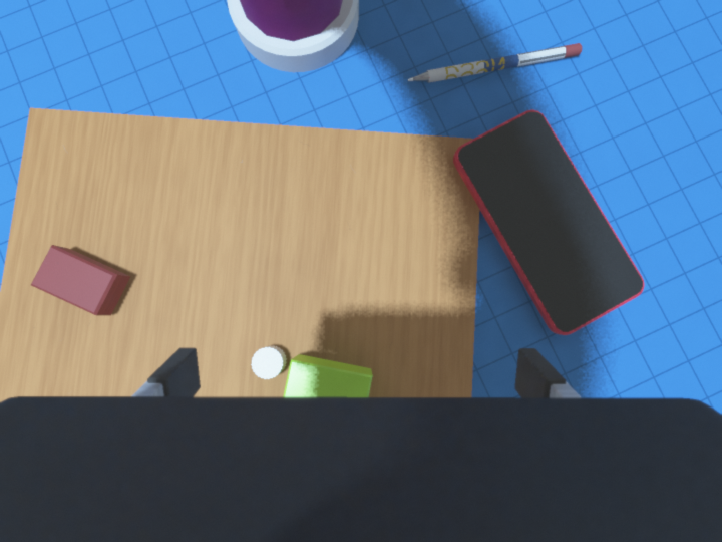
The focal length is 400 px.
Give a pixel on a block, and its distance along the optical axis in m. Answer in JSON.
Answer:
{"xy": [80, 281], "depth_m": 0.254}

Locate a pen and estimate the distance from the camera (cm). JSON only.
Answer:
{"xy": [498, 63], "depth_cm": 28.2}

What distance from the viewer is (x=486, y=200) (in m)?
0.270

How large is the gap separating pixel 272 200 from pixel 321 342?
0.338 ft

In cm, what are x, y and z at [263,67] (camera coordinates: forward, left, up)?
(28.9, 7.0, 14.6)

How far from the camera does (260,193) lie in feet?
0.913

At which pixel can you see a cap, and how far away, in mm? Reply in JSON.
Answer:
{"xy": [269, 362], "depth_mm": 254}

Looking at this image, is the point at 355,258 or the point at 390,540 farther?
the point at 355,258

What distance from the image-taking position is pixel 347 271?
10.75 inches

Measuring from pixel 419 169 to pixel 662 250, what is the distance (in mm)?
176

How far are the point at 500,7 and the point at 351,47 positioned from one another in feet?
0.373

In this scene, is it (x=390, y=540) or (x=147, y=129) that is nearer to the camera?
(x=390, y=540)

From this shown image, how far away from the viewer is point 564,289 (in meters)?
0.264

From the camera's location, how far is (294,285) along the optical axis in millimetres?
272

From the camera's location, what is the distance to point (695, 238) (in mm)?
277

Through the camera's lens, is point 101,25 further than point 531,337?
Yes

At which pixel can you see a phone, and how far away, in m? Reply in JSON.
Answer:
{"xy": [548, 223], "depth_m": 0.268}

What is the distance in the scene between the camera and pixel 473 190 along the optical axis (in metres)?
0.271

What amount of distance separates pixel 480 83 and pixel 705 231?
18.6 cm

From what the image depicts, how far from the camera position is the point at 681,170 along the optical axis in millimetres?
282

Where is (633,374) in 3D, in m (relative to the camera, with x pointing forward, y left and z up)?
(0.268, -0.181, -0.069)
